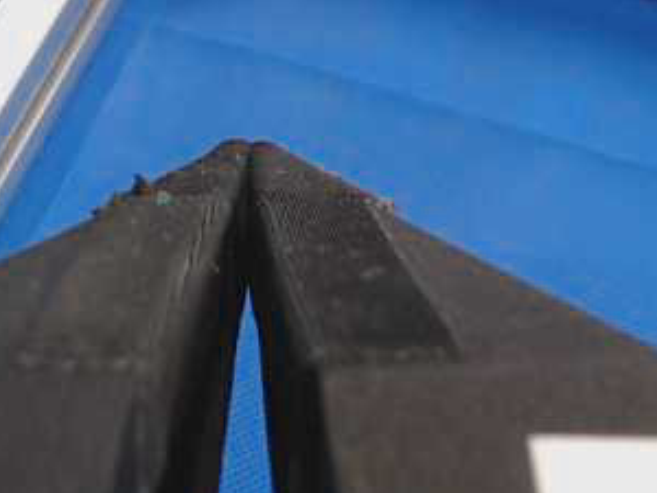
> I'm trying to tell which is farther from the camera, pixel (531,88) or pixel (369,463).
pixel (531,88)
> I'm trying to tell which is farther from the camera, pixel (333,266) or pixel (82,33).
pixel (82,33)
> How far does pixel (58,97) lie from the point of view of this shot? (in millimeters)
291
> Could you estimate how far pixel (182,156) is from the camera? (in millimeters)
291
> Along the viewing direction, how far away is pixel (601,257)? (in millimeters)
286
